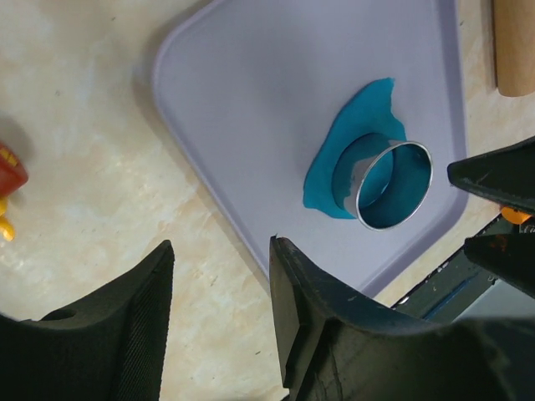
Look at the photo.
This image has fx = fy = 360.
If the camera turned away from the wooden roller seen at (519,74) by mistake, from which edge of the view would the wooden roller leave, left or right? Answer: right
If you stood in front of the camera facing into its lens, which hand would be on the side of the wooden roller: right or left? Answer: left
